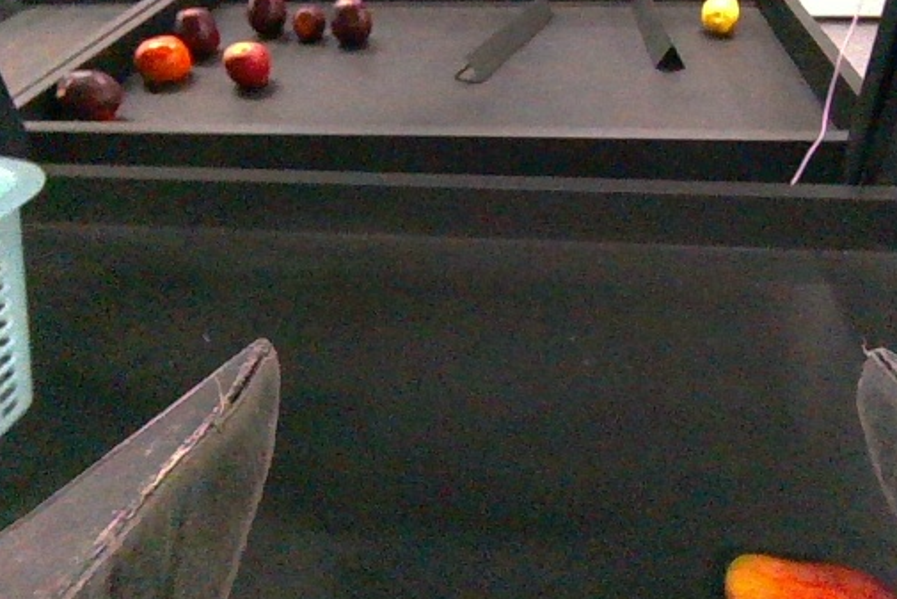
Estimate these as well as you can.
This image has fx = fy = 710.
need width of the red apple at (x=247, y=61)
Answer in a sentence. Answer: The estimated width of the red apple at (x=247, y=61) is 67mm.
